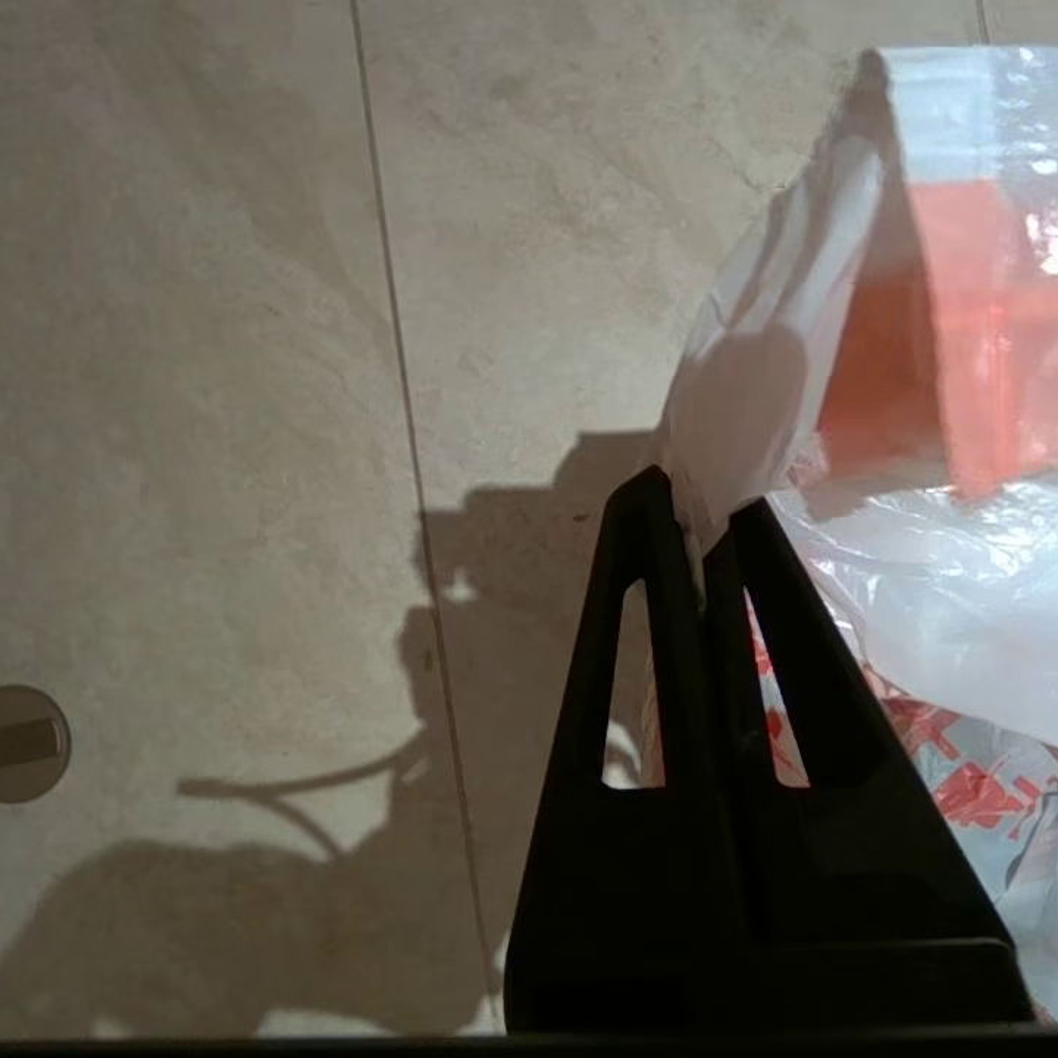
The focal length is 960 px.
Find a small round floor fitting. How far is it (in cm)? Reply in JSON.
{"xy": [13, 742], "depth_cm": 47.3}
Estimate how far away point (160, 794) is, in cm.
47.2
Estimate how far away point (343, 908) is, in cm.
46.6
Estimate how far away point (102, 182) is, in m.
0.479
